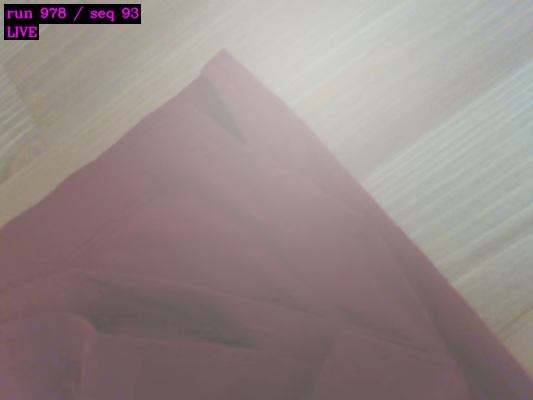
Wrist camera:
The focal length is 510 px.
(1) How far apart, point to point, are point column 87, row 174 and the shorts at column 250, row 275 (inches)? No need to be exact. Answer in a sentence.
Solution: A string stretched from point column 87, row 174 to the shorts at column 250, row 275 would measure 3 in.
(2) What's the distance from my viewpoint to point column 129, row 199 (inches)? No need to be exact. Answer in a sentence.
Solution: The range from the camera to point column 129, row 199 is 8 in.
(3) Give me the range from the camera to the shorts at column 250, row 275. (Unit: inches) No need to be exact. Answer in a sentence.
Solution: The range from the camera to the shorts at column 250, row 275 is 7 in.
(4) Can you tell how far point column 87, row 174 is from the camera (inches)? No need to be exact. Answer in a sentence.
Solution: The camera is separated from point column 87, row 174 by 8 in.
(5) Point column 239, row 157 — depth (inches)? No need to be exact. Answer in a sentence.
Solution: Seen from the camera, point column 239, row 157 lies at a depth of 7 in.
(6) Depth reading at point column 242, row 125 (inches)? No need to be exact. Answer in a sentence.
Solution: Point column 242, row 125 appears at a camera distance of 8 in.
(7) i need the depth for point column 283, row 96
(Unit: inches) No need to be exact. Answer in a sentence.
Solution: Looking through the camera, point column 283, row 96 is about 7 in away.
